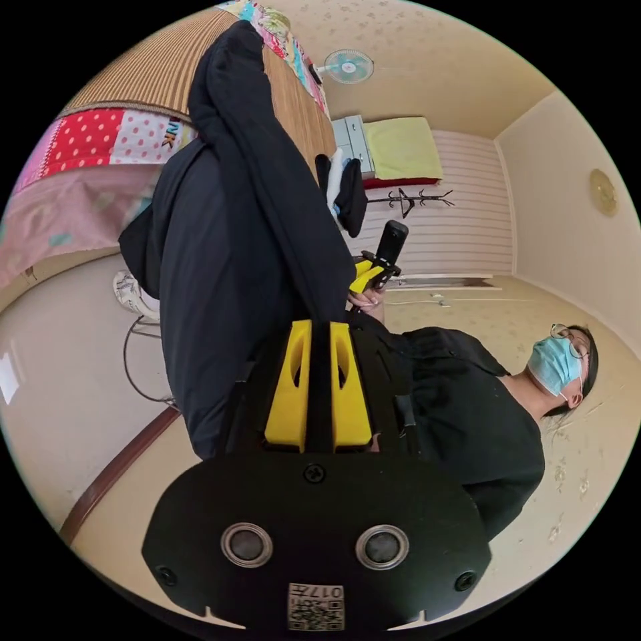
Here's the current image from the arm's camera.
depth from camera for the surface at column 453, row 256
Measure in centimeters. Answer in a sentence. Along the camera's viewing axis, the surface at column 453, row 256 is 226.8cm out.
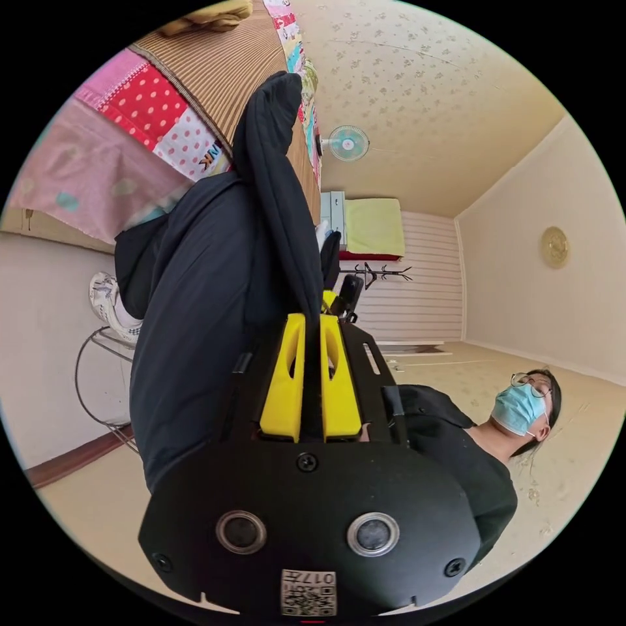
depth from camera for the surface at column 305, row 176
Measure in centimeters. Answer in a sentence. Along the camera's viewing axis, the surface at column 305, row 176 is 88.9cm out.
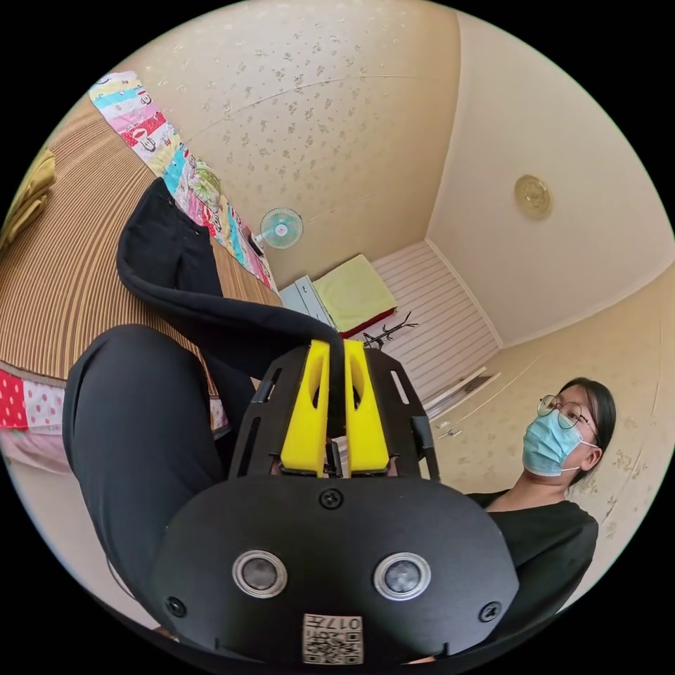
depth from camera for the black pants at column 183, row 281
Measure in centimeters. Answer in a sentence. Along the camera's viewing axis, the black pants at column 183, row 281 is 49.4cm out.
